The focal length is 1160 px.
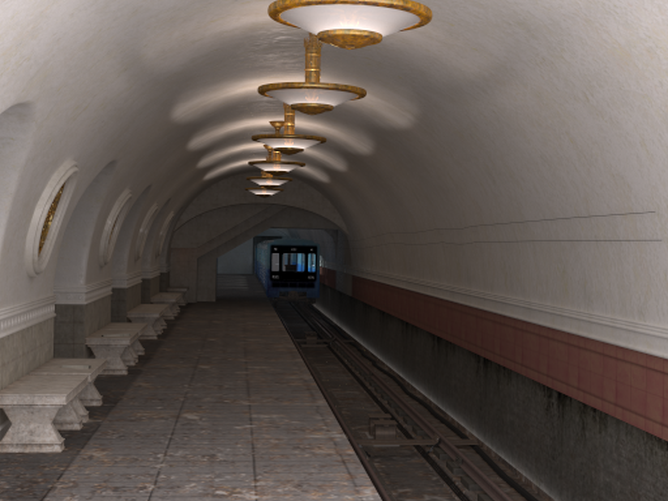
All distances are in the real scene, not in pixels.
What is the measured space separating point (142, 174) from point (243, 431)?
774 cm

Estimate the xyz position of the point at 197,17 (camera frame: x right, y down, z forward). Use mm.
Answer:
(-1168, -2001, 10025)

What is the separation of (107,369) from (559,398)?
256 inches

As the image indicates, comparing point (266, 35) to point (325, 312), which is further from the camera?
point (325, 312)

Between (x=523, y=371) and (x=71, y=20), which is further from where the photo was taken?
(x=523, y=371)

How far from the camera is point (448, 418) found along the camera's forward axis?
63.5ft

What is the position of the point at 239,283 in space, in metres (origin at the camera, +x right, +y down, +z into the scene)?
(-4.39, 1.55, 54.21)

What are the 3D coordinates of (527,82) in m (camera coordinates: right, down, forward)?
(1.73, -1.50, 10.28)

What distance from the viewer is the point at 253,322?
2730 centimetres

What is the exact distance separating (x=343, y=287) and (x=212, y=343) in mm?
17329

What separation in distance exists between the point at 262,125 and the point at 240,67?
24.5 ft

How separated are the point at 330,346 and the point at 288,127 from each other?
60.4 feet

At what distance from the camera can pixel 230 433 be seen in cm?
1128

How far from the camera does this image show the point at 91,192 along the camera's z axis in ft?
51.2

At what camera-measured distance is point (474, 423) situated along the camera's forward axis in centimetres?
1755

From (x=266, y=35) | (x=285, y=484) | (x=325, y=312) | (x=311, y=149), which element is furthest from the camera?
(x=325, y=312)

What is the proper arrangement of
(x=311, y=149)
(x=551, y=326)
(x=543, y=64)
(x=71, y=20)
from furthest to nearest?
1. (x=311, y=149)
2. (x=551, y=326)
3. (x=543, y=64)
4. (x=71, y=20)

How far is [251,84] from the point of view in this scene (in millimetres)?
15291

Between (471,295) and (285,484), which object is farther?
(471,295)

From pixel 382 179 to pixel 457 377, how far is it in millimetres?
4887

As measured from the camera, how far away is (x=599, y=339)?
36.4 ft

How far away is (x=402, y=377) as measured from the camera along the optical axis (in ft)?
81.3

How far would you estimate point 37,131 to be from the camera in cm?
947
